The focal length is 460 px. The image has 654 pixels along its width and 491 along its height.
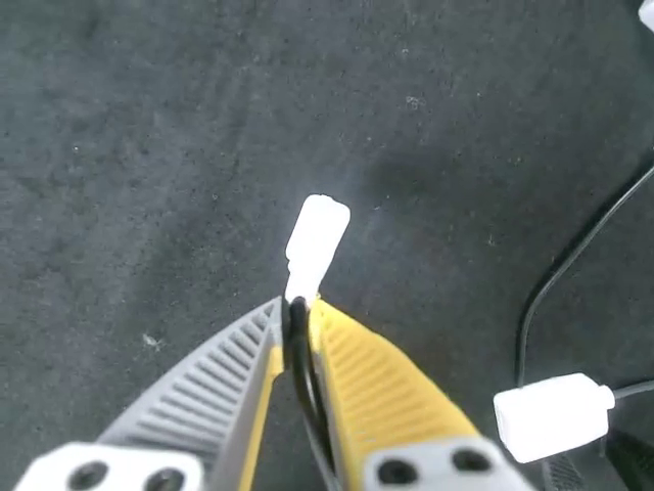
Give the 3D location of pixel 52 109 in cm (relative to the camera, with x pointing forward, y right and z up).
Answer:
(18.2, -10.3, 5.0)

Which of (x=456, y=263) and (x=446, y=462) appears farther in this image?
(x=456, y=263)

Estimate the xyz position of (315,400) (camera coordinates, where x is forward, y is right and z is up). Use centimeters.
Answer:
(12.1, 0.0, -4.2)

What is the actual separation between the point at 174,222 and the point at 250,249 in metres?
0.034

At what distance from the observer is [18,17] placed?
171 millimetres

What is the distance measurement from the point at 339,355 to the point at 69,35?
15.5 cm

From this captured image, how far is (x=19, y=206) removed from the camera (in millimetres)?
194

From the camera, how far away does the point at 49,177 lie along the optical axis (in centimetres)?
19.1

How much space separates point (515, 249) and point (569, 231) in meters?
0.025

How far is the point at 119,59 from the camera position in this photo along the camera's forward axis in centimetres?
17.7

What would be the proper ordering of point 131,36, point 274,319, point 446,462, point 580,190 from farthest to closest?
point 580,190, point 131,36, point 274,319, point 446,462

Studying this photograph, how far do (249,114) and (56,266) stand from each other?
0.107 meters

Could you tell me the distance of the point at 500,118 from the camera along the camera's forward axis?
0.190 metres

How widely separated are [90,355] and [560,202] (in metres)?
0.223

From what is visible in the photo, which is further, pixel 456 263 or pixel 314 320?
pixel 456 263

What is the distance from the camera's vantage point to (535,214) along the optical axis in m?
0.205

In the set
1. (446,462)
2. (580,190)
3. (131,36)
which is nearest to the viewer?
(446,462)

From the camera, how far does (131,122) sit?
0.185m

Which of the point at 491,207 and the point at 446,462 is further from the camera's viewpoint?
the point at 491,207

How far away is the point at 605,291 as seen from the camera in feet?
0.722

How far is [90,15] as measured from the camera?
172 millimetres

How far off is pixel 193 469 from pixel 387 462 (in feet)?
0.101

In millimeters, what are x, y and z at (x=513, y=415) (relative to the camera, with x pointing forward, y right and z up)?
(213, 90, -80)
